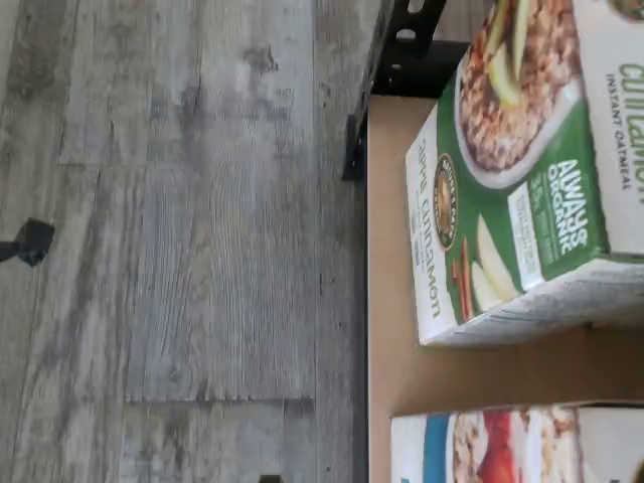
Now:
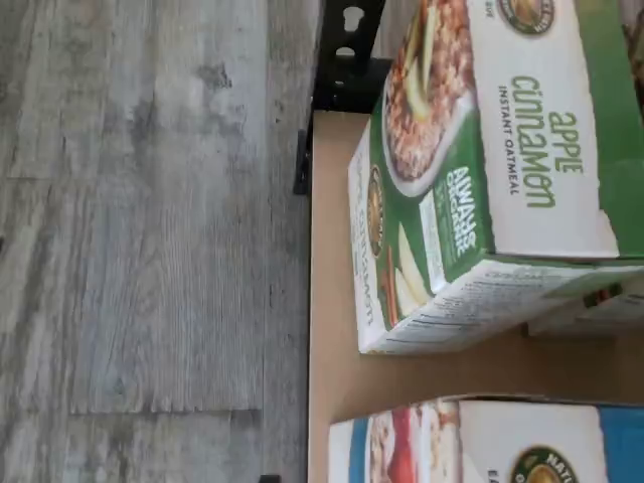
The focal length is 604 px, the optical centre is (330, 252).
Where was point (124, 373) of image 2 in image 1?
[178, 361]
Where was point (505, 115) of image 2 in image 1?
[614, 105]
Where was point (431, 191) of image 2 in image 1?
[524, 184]
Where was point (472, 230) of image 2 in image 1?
[582, 228]
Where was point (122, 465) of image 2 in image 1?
[177, 453]
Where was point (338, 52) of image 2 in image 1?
[399, 35]
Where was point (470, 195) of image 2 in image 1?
[579, 190]
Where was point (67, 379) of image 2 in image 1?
[122, 367]
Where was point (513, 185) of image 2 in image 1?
[625, 180]
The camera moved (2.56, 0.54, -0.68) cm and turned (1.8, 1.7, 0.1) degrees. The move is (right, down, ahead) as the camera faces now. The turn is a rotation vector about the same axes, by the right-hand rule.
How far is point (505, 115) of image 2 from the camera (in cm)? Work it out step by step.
Same point in image 1: (614, 105)
Lens distortion: small
Without the rotation = (614, 105) rotated by (-1.8, -1.7, -0.1) degrees = (590, 126)
Shift in x = 590 - 505 = 85 px
Pixels from centre = 590 - 330 = 260 px
Depth = (focal length × move right - pixels from centre × move ahead) / shift = (604 × 2.56 - 260 × (-0.68)) / 85 = (1546.24 - (-176.8)) / 85 = 1723.04 / 85 = 20.3 cm
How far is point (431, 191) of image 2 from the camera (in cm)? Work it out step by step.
Same point in image 1: (524, 184)
Lens distortion: small
Without the rotation = (524, 184) rotated by (-1.8, -1.7, -0.1) degrees = (504, 203)
Shift in x = 504 - 431 = 73 px
Pixels from centre = 504 - 330 = 174 px
Depth = (focal length × move right - pixels from centre × move ahead) / shift = (604 × 2.56 - 174 × (-0.68)) / 73 = (1546.24 - (-118.32)) / 73 = 1664.56 / 73 = 22.8 cm
